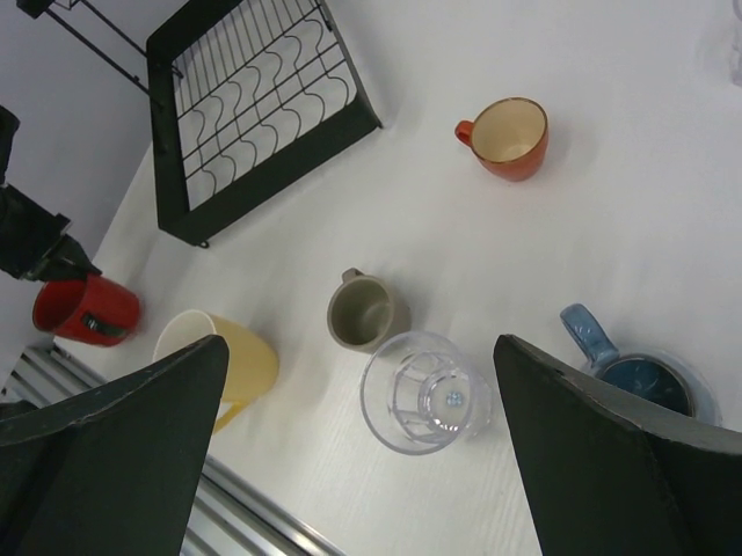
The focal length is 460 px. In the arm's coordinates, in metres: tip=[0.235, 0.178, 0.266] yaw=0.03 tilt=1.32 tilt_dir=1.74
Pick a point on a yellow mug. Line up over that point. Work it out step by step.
Yellow mug: at (253, 359)
Spot straight below the gripper: (512, 423)
Gap right in the image ≈ -0.228 m
Gap up in the image ≈ 0.065 m
Image right, in the arm's axes = (cos(yaw), sin(yaw)) = (cos(0.03), sin(0.03)) = (1.000, 0.030)
Image up, in the arm's axes = (-sin(yaw), cos(yaw)) = (-0.030, 1.000)
Move = gap right * image right + gap up * image up = -0.228 * (1.000, 0.030) + 0.065 * (-0.030, 1.000) = (-0.230, 0.058) m
Goal = tip + move = (0.235, 0.178) + (-0.230, 0.058) = (0.005, 0.236) m
Distance to move = sqrt((-0.230)^2 + 0.058^2) = 0.237 m
Lined up before the move (within 0.02 m)? 0.237 >= 0.02, so no
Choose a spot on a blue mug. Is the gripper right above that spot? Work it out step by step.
Blue mug: at (647, 373)
Spot straight below the gripper: (512, 423)
Gap right in the image ≈ 0.095 m
Gap up in the image ≈ 0.016 m
Image right, in the arm's axes = (cos(yaw), sin(yaw)) = (cos(0.03), sin(0.03)) = (1.000, 0.030)
Image up, in the arm's axes = (-sin(yaw), cos(yaw)) = (-0.030, 1.000)
Move = gap right * image right + gap up * image up = 0.095 * (1.000, 0.030) + 0.016 * (-0.030, 1.000) = (0.095, 0.019) m
Goal = tip + move = (0.235, 0.178) + (0.095, 0.019) = (0.330, 0.197) m
Distance to move = sqrt(0.095^2 + 0.019^2) = 0.097 m
Lined up (within 0.02 m)? 0.097 >= 0.02, so no
